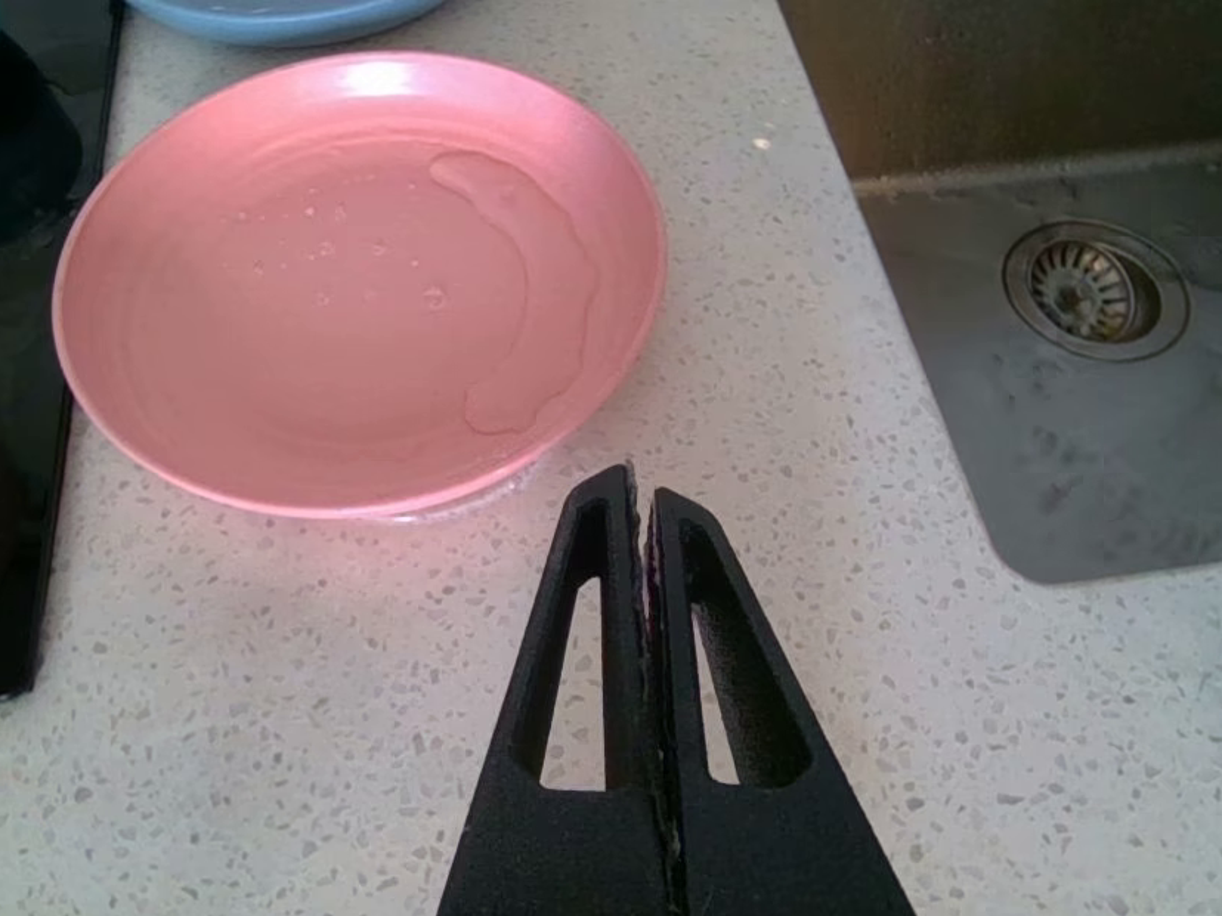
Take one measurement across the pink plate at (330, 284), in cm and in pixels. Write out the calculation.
Physical size ≈ 19.0 cm
Edges: (57, 278), (662, 292)
Size in pixels = √((662 − 57)² + (292 − 278)²) = 605 px
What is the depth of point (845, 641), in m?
0.291
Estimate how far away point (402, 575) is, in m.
0.307
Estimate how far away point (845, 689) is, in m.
0.284
